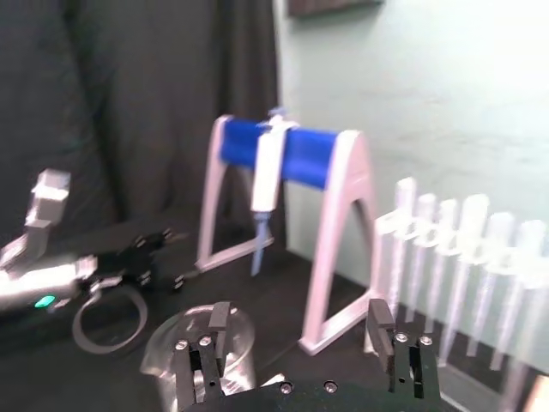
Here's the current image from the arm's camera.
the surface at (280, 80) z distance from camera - 0.924 metres.
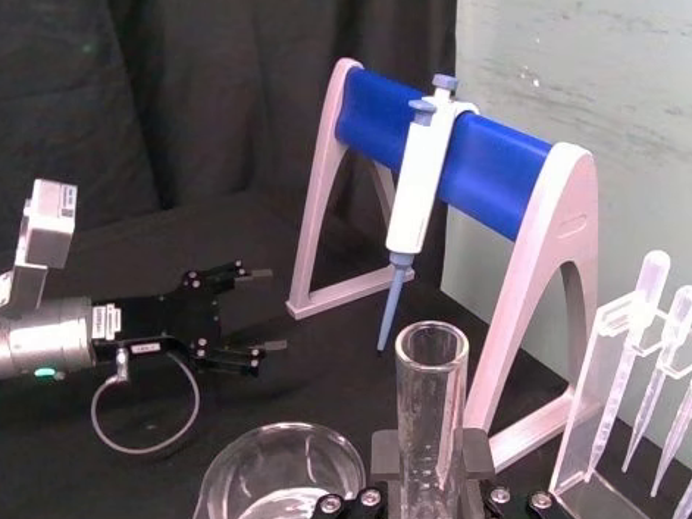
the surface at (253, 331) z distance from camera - 0.645 metres.
